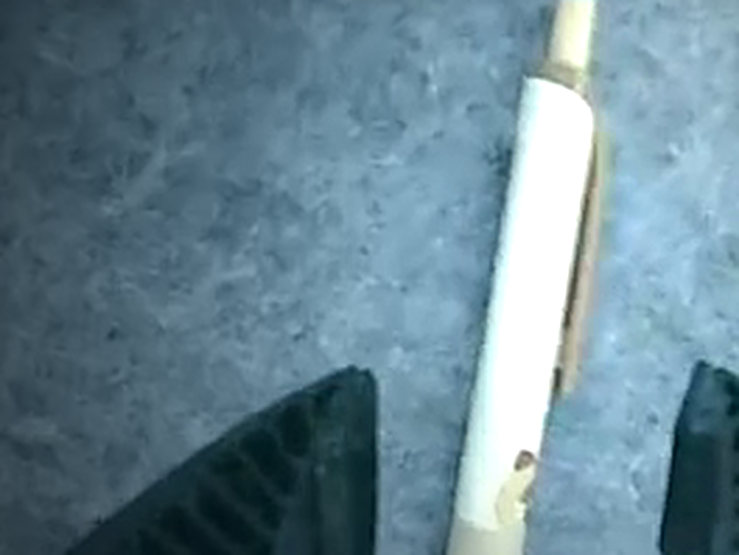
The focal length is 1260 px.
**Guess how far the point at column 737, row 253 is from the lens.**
about 18.4 cm

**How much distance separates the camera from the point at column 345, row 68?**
about 18.4 cm

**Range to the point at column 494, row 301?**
about 18.1 cm

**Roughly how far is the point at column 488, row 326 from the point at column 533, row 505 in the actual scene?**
about 2.9 cm

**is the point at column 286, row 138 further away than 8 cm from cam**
yep

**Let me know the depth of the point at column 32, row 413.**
about 19.2 cm

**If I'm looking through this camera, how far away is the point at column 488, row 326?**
about 18.2 cm

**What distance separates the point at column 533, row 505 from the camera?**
about 19.0 cm

